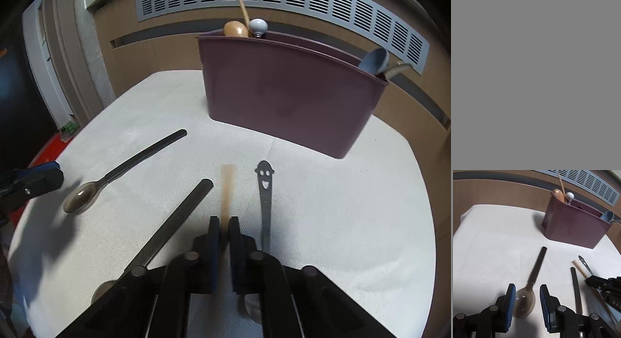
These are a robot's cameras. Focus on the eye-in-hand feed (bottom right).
Is the dark spoon at (526, 302) nearer the camera than pixel (455, 229), or is it the reverse? Answer: The dark spoon at (526, 302)
How far off is pixel (588, 308) from whoever took this picture, in centimeters? Don't use digits. Answer: Eighteen centimetres
Tell me the distance from the viewpoint to pixel (537, 330). (in centimeters) Don't use digits. Answer: Thirteen centimetres
Pixel (587, 271) is how far from the camera, in centimeters? Don't use digits. Answer: Twenty-five centimetres
farther from camera: pixel (509, 303) or pixel (468, 262)? Answer: Pixel (468, 262)
